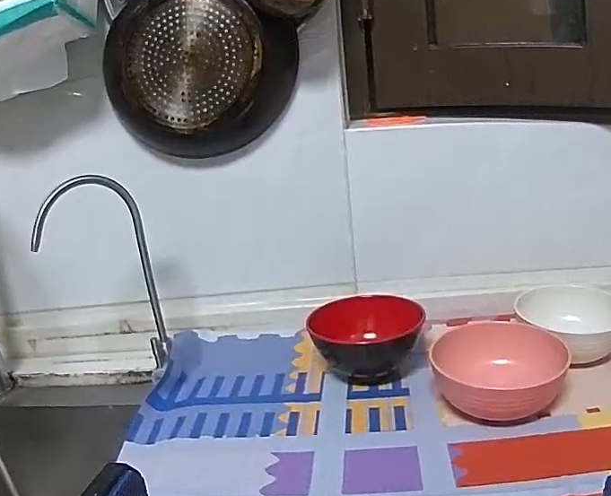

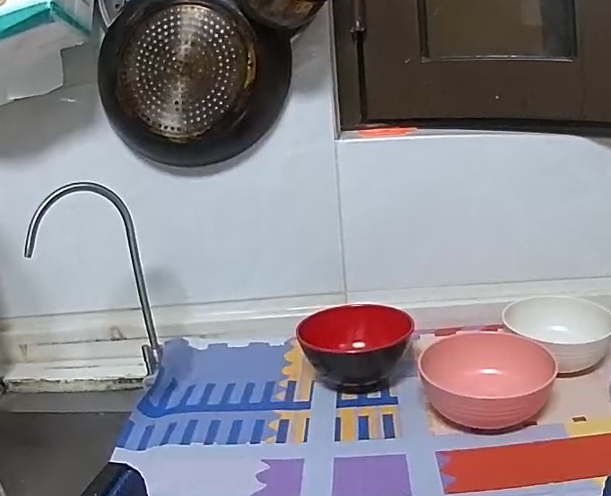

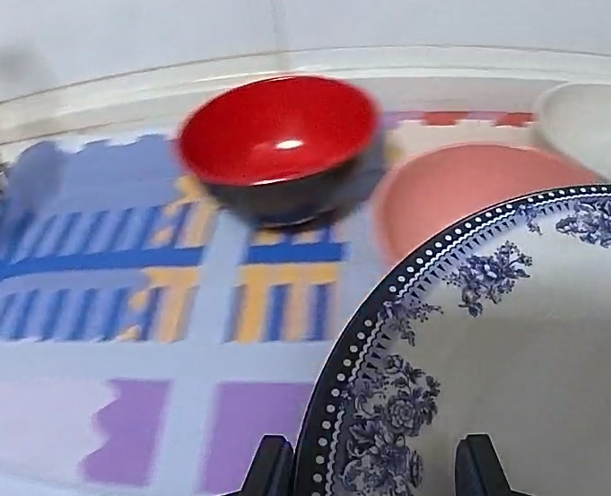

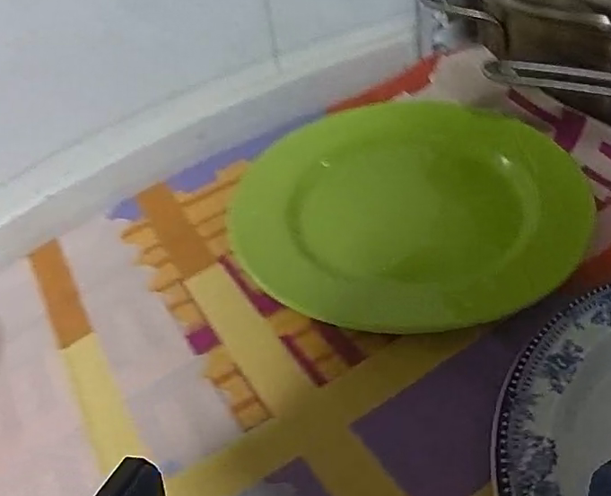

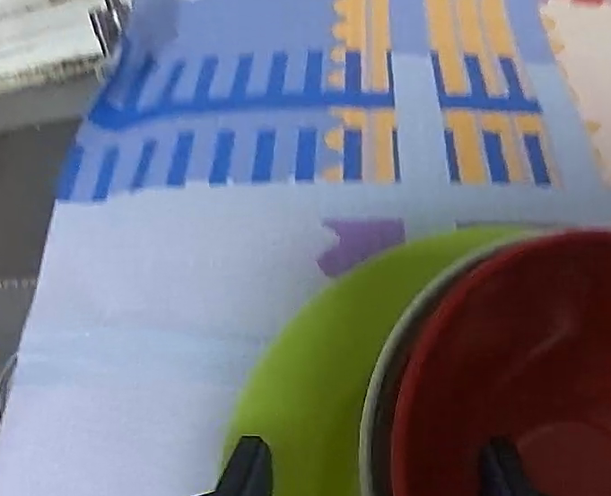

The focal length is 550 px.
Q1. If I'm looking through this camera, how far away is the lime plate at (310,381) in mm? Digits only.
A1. 181

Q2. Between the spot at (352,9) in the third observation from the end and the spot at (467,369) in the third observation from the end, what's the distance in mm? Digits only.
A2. 304

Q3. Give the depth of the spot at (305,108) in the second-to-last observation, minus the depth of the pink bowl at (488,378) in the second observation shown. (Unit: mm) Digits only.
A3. -73

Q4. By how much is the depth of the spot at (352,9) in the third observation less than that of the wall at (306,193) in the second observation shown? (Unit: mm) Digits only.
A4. 254

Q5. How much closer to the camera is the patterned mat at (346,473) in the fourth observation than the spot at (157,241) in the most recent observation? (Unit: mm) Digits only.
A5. 44

